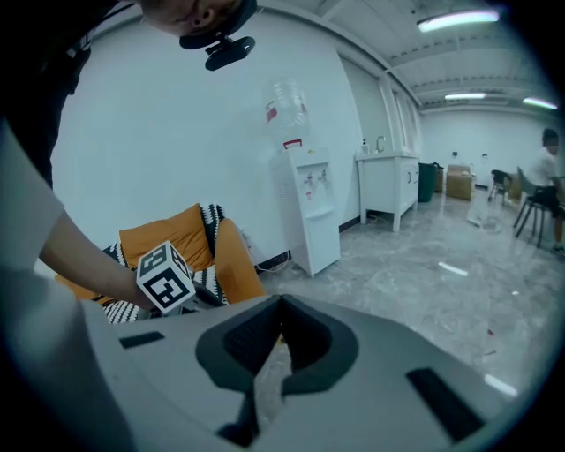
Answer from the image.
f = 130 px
Okay, the spot at [375, 196] versus the spot at [327, 226]: which one's closer to the camera?
Options: the spot at [327, 226] | the spot at [375, 196]
the spot at [327, 226]

What's the distance to the spot at [200, 222] from the camera position?
Options: 116 cm | 208 cm | 65 cm
65 cm

What is the depth value of the spot at [326, 109]?
Options: 57 cm | 99 cm
99 cm

Which would the camera see as farther away: the spot at [265, 174] or the spot at [356, 141]?
Options: the spot at [356, 141] | the spot at [265, 174]
the spot at [356, 141]

How far away from the viewer does the spot at [347, 161] sit?
Options: 125 cm | 320 cm | 512 cm | 200 cm
125 cm

How far are the spot at [265, 174] and the spot at [356, 141] from each other?
Options: 116 cm | 240 cm
116 cm

